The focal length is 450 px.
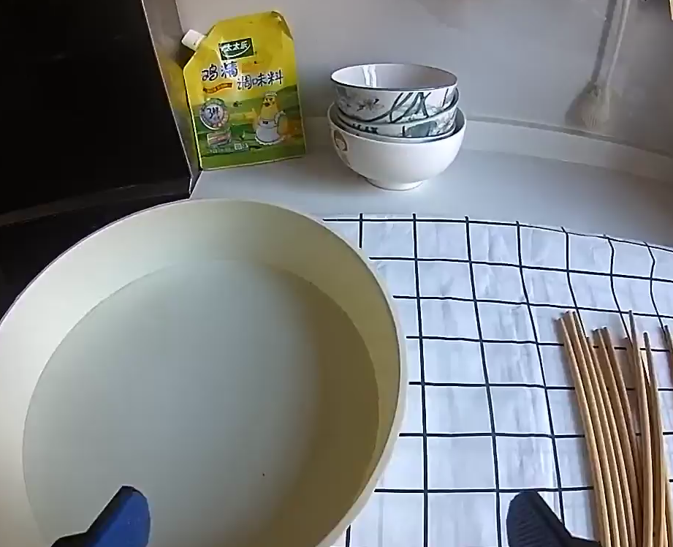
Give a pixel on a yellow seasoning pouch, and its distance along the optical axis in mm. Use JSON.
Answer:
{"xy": [250, 92], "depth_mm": 469}

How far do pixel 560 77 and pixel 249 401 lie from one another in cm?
48.2

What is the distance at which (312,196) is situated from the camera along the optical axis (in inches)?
18.17

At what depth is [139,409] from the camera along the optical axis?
27.0cm

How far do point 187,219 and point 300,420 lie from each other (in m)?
0.180

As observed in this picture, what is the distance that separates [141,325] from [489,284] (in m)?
0.282

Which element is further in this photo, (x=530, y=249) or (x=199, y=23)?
(x=199, y=23)

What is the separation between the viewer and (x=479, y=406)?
28.7 cm

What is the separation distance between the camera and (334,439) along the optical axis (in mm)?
253

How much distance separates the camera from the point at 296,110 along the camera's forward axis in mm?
483

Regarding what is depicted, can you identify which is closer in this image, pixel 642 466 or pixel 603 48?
pixel 642 466

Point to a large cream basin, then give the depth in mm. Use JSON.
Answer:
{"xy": [184, 403], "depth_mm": 272}

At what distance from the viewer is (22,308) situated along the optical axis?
0.277 meters

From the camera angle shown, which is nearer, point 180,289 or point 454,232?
point 180,289

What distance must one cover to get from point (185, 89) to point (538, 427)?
474mm

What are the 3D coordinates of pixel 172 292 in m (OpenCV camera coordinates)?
(-0.129, 0.012, 0.338)

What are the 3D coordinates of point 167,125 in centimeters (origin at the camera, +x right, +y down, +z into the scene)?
(-17.4, -16.3, 43.5)

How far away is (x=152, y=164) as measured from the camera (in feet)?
1.540

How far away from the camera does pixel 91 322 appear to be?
0.324 m
